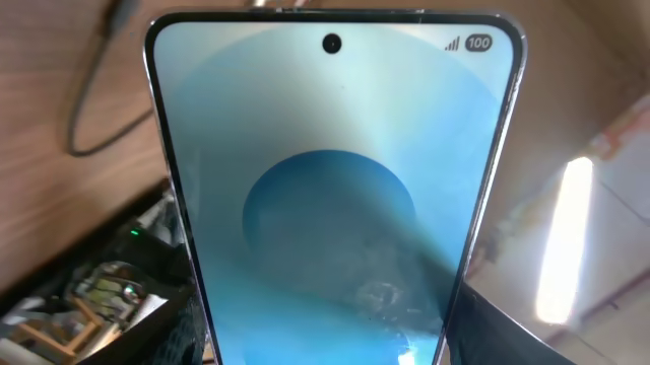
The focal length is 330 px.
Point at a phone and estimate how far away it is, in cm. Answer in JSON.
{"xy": [332, 111], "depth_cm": 6.7}
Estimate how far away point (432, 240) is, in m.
0.079
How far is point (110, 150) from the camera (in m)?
0.323
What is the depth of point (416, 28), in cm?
6.0
